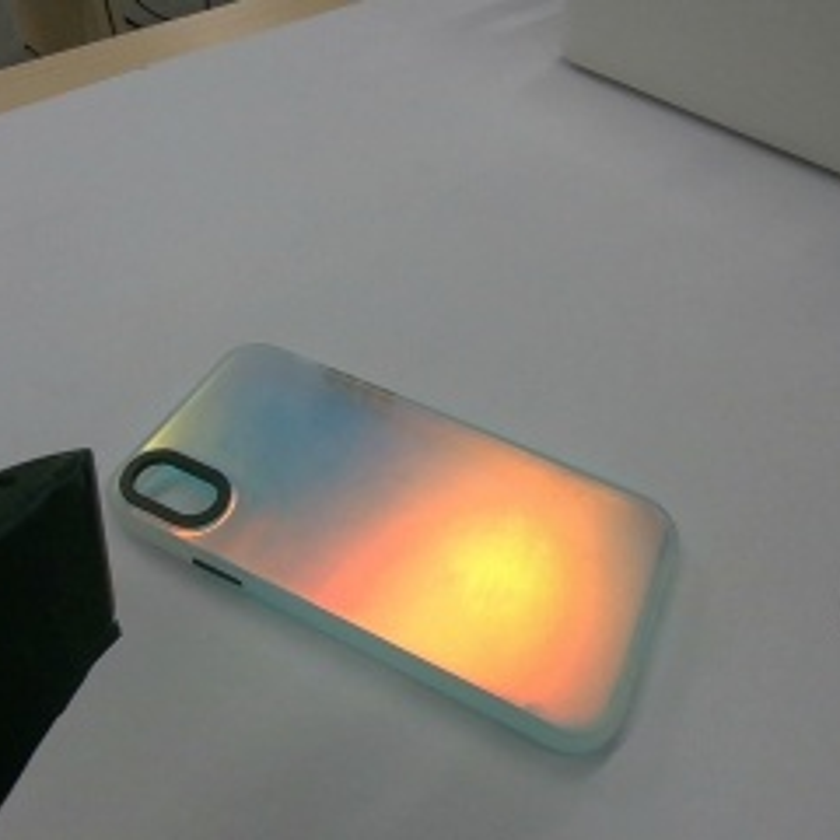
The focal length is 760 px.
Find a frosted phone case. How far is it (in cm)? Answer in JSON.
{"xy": [456, 551], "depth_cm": 20.4}
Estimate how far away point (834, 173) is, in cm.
34.9
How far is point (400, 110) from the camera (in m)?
0.377
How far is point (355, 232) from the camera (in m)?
0.306
